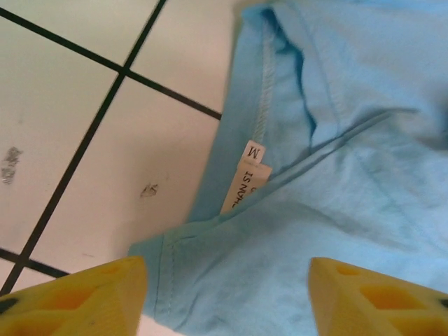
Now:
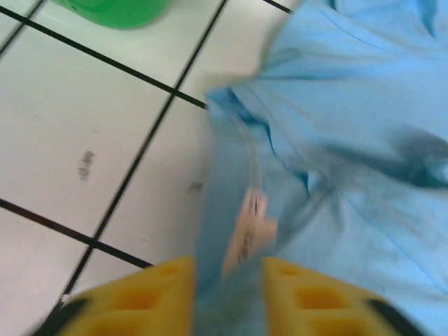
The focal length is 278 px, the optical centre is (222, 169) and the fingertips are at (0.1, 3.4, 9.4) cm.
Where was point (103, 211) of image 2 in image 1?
[34, 222]
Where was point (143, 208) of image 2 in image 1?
[85, 217]
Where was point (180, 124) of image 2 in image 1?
[132, 111]
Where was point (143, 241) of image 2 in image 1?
[86, 257]
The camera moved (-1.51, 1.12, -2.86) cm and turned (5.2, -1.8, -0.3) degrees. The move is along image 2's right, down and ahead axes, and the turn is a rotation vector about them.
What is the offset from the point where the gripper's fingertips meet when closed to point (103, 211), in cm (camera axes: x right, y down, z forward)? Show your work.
In image 1: (34, 222)
Lens distortion: small
Without the rotation = (34, 222) rotated by (-5.2, 1.8, 0.3) degrees = (42, 246)
Shift in x = 42 - 103 = -61 px
Pixels from centre = 42 - 222 = -180 px
Depth = (focal length · move right - pixels from centre · move ahead) / shift = (278 · (-1.51) - (-180) · (-2.86)) / (-61) = (-419.78 - 514.8) / (-61) = -934.58 / (-61) = 15.3 cm
Right of the camera = (x - centre x) · depth / focal length = (103 - 222) · 15.3 / 278 = -6.5 cm
Down from the camera = (y - centre y) · depth / focal length = (211 - 169) · 15.3 / 278 = 2.3 cm
From the fingertips = (right, down, depth) - fingertips = (-6.5, 2.3, 15.3) - (0.1, 3.4, 9.4) = (-6.6, -1.1, 5.9) cm
Between the fingers? no
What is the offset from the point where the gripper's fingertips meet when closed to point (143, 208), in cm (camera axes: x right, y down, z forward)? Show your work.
In image 1: (85, 217)
Lens distortion: small
Without the rotation = (85, 217) rotated by (-5.2, 1.8, 0.3) degrees = (93, 242)
Shift in x = 93 - 143 = -50 px
Pixels from centre = 93 - 222 = -129 px
Depth = (focal length · move right - pixels from centre · move ahead) / shift = (278 · (-1.51) - (-129) · (-2.86)) / (-50) = (-419.78 - 368.94) / (-50) = -788.72 / (-50) = 15.8 cm
Right of the camera = (x - centre x) · depth / focal length = (143 - 222) · 15.8 / 278 = -4.5 cm
Down from the camera = (y - centre y) · depth / focal length = (208 - 169) · 15.8 / 278 = 2.2 cm
From the fingertips = (right, down, depth) - fingertips = (-4.5, 2.2, 15.8) - (0.1, 3.4, 9.4) = (-4.6, -1.2, 6.4) cm
Between the fingers? no
